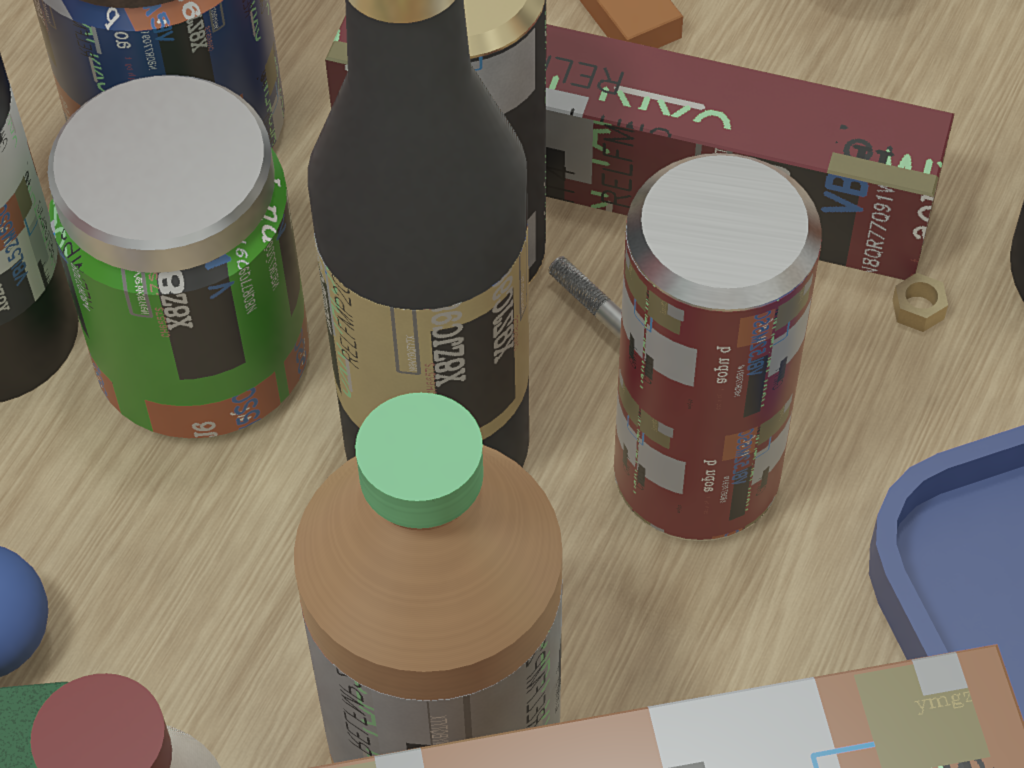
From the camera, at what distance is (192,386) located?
70.0cm

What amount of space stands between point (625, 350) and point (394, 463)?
0.135 metres

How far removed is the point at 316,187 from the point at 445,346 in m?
0.061

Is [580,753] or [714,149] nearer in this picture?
[580,753]

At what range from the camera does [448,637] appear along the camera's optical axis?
55.4 cm

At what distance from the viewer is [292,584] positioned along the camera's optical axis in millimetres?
703

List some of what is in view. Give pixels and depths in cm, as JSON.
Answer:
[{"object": "bottle", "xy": [429, 586], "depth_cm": 54.8}, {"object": "jar", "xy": [180, 255], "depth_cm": 64.9}]

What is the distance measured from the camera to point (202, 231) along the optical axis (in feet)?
2.121

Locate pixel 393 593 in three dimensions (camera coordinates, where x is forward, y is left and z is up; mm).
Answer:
(550, 29, -51)

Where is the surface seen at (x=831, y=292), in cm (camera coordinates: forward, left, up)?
(76.1, -10.8, 3.1)

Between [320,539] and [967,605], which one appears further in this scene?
[967,605]

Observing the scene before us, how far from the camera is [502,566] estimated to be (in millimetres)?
555

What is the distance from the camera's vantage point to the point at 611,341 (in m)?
0.751

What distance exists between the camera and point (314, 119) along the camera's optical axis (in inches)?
31.68

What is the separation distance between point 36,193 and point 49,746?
0.238 m

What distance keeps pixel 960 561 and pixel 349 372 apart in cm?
19.9

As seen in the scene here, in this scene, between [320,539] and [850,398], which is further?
[850,398]

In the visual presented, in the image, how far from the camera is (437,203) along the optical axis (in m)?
0.590
